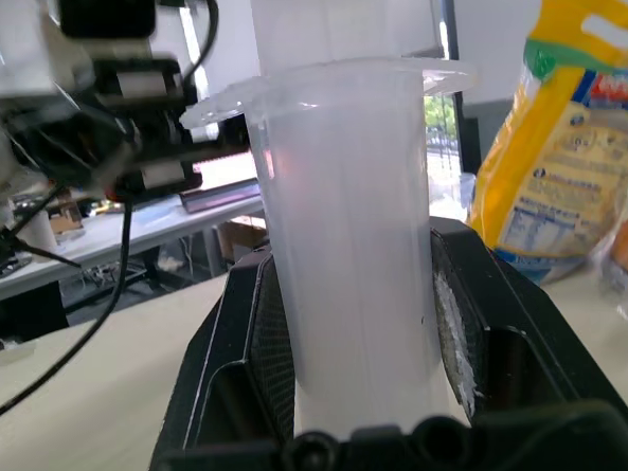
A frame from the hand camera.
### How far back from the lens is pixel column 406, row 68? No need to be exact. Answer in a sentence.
The estimated depth of pixel column 406, row 68 from the camera is 0.07 m.

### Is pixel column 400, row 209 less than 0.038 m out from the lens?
no

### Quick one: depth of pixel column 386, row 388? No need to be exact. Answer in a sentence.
Relative to the camera, pixel column 386, row 388 sits at a depth of 0.08 m.

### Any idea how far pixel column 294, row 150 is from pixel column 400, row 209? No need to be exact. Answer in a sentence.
A straight line from pixel column 294, row 150 to pixel column 400, row 209 would be 0.02 m long.

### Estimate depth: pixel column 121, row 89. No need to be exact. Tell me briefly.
The depth of pixel column 121, row 89 is 0.17 m.

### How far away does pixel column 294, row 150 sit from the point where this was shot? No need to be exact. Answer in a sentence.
Measured from the camera, pixel column 294, row 150 is 0.07 m away.

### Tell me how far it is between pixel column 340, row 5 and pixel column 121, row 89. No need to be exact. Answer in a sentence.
The segment joining pixel column 340, row 5 and pixel column 121, row 89 has a length of 0.13 m.

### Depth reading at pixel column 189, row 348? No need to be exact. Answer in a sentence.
Looking through the camera, pixel column 189, row 348 is about 0.07 m away.

